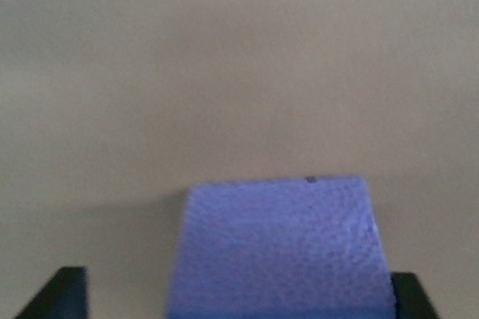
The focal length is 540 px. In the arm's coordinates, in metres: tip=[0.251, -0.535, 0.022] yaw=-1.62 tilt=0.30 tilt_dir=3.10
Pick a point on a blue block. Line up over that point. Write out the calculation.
Blue block: at (282, 314)
Where the gripper would land: (238, 302)
Gap right in the image ≈ 0.013 m
Gap up in the image ≈ 0.020 m, ignoring height (the point only appears below the landing spot because of the viewpoint)
Image right, in the arm's axes = (cos(yaw), sin(yaw)) = (cos(-1.62), sin(-1.62)) = (-0.049, -0.999)
Image up, in the arm's axes = (-sin(yaw), cos(yaw)) = (0.999, -0.049)
Move = gap right * image right + gap up * image up = 0.013 * (-0.049, -0.999) + 0.020 * (0.999, -0.049) = (0.019, -0.014) m
Goal = tip + move = (0.251, -0.535) + (0.019, -0.014) = (0.270, -0.549) m
Length of the move = sqrt(0.019^2 + (-0.014)^2) = 0.024 m
Lined up before the move (within 0.02 m)? 0.024 >= 0.02, so no
